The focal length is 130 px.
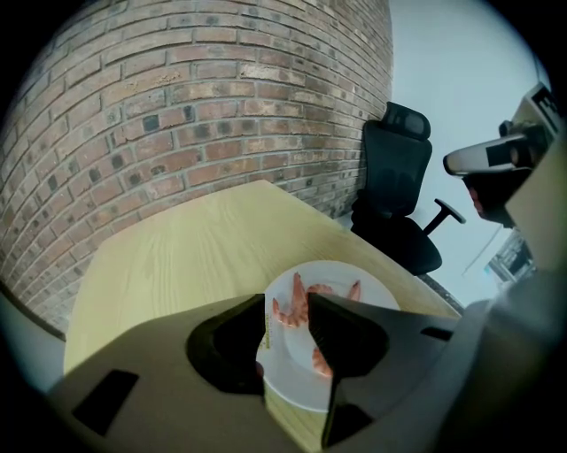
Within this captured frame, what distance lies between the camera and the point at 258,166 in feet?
1.44

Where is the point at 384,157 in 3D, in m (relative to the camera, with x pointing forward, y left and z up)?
(0.632, -0.591, 0.423)

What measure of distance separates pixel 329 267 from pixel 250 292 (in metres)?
0.10

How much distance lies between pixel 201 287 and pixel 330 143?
703 millimetres

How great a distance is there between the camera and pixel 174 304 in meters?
0.13

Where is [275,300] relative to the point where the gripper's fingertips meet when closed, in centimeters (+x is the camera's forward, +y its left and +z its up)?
(2.0, 1.8, -2.3)

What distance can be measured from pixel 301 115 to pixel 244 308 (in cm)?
58.0

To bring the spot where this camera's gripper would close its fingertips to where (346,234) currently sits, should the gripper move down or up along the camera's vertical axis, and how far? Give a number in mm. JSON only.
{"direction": "up", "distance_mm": 41}

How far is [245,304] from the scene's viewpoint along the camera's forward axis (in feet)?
0.25

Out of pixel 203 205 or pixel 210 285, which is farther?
pixel 203 205

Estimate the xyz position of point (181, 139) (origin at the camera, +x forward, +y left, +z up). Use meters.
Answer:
(0.262, 0.277, 0.236)

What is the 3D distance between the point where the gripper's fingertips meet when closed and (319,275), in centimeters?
5.4

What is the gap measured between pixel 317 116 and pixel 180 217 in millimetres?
599

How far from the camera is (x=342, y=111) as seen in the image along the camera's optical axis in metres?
0.48

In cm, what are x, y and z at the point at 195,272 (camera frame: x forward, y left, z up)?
(16.7, 13.1, -6.4)

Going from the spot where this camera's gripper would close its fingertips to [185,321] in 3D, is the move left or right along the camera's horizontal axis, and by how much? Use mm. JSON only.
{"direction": "left", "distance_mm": 55}

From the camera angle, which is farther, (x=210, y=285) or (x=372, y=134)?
(x=372, y=134)

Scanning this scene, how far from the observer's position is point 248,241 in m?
0.22

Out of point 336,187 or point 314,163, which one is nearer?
point 314,163

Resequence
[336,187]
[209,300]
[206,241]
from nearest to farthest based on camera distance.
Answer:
1. [209,300]
2. [206,241]
3. [336,187]

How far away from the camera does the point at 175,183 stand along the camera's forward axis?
0.31 m

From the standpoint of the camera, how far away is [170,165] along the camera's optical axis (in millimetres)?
281

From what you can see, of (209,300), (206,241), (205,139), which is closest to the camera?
(209,300)

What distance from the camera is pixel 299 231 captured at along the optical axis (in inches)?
9.15

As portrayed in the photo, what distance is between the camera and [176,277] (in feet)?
0.52

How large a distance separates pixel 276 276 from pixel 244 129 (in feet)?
1.37
